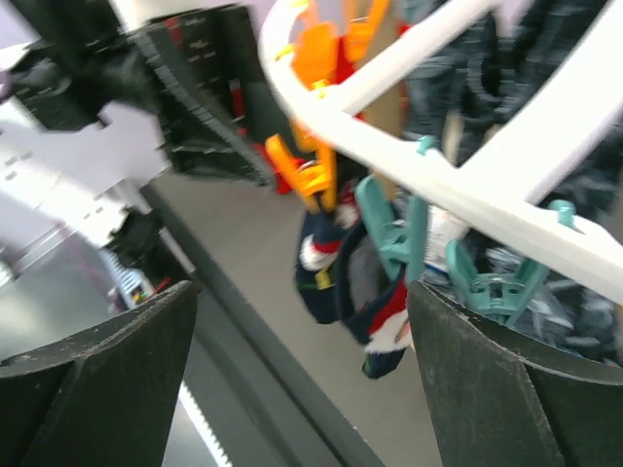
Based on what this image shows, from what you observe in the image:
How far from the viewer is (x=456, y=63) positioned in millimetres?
338

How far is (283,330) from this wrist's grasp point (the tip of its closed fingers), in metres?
0.464

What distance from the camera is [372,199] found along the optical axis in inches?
7.57

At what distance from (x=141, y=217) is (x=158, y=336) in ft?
1.813

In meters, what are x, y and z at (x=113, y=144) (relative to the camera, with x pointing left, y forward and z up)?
(0.438, 0.837, 0.204)

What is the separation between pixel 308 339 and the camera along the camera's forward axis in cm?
57.7

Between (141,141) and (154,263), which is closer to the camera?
(154,263)

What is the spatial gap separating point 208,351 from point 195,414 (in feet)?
0.302

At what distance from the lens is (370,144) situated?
166mm

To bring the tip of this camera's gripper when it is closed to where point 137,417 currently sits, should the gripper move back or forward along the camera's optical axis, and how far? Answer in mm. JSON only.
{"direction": "back", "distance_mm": 52}

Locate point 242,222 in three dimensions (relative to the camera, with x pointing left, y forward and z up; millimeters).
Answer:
(131, 734, 28)

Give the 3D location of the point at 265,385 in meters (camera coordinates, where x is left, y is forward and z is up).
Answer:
(0.067, 0.550, -0.216)

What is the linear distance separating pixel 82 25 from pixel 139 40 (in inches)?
3.62

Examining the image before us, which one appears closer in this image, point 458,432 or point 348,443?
point 458,432

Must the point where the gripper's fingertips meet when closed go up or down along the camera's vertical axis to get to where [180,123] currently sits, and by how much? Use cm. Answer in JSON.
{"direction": "up", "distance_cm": 10.0}

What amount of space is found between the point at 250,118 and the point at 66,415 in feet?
0.871

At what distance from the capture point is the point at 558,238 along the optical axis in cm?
13.1

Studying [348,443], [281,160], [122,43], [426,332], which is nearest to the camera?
[426,332]

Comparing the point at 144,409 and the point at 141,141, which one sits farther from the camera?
the point at 141,141

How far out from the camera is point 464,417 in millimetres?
96

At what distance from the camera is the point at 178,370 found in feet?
0.417

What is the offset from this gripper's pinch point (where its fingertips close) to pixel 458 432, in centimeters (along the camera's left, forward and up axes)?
(-4.3, -4.9, -3.1)

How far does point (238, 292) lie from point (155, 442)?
1.811 feet

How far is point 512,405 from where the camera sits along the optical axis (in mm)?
74

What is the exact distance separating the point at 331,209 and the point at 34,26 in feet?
0.866

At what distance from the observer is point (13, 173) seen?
489 millimetres

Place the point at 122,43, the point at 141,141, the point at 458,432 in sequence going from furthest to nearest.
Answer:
1. the point at 141,141
2. the point at 122,43
3. the point at 458,432
